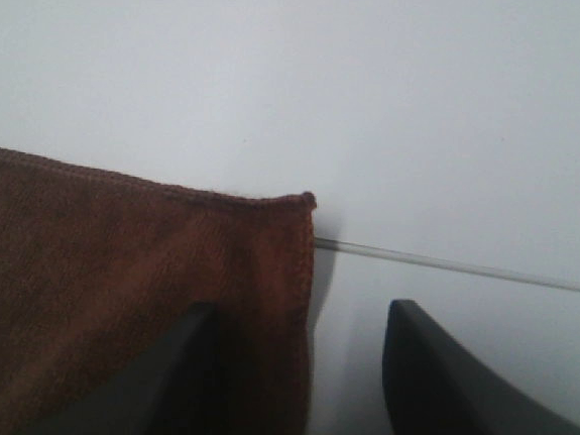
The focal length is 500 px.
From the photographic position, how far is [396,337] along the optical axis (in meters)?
0.108

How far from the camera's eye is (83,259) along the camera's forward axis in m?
0.146

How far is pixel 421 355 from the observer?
93 millimetres

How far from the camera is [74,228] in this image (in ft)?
0.498

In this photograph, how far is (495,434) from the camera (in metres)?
0.067

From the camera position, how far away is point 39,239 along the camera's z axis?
151 mm

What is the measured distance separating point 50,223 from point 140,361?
8.2cm

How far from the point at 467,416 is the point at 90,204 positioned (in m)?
0.123

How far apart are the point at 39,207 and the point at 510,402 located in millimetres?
138

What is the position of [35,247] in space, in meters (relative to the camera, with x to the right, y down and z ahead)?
(-0.074, 0.009, 0.149)

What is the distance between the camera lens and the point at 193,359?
0.096m

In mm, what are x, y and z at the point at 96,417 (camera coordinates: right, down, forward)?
(-27, 28, 72)

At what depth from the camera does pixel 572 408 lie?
4.95 inches

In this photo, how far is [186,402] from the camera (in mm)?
93

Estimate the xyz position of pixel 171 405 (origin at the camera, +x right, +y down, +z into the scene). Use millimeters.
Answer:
(-19, 30, 83)
